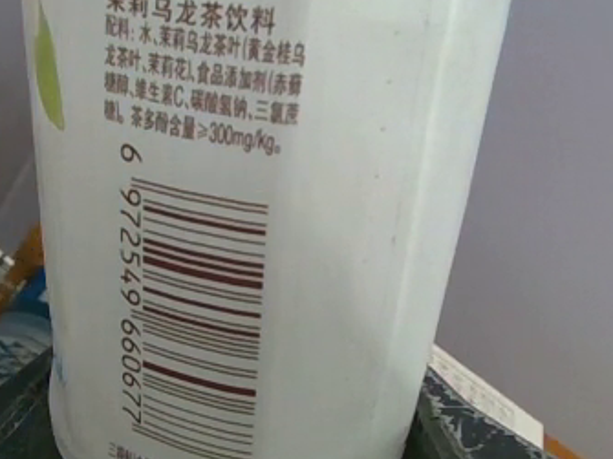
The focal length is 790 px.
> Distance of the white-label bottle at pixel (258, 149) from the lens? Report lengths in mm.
77 millimetres
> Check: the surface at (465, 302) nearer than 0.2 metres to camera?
nope
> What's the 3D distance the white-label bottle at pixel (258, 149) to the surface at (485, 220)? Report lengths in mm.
444 millimetres
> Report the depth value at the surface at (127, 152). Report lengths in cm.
8.0 centimetres
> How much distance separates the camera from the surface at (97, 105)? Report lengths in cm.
7.8 centimetres
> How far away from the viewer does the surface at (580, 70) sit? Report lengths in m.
0.442 metres
